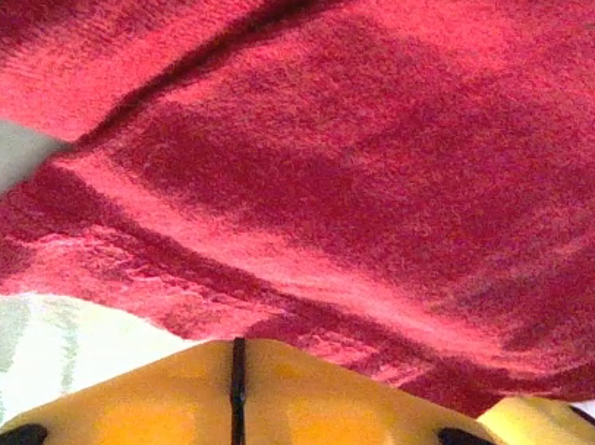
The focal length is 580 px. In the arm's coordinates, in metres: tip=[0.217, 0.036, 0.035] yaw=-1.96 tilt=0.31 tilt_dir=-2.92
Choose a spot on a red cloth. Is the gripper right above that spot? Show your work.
Red cloth: pixel (361, 56)
Where the gripper would land: (221, 237)
Gap right in the picture ≈ 0.021 m
Gap up in the picture ≈ 0.040 m
Picture right, in the arm's axes = (cos(yaw), sin(yaw)) = (cos(-1.96), sin(-1.96)) = (-0.379, -0.925)
Picture up, in the arm's axes = (-sin(yaw), cos(yaw)) = (0.925, -0.379)
Move = gap right × picture right + gap up × picture up = 0.021 × (-0.379, -0.925) + 0.040 × (0.925, -0.379) = (0.029, -0.035) m
New position = tip + move = (0.217, 0.036) + (0.029, -0.035) = (0.246, 0.001) m
Distance to move = √(0.029² + (-0.035)²) = 0.045 m
Lined up (within 0.02 m)? 0.045 ≥ 0.02, so no
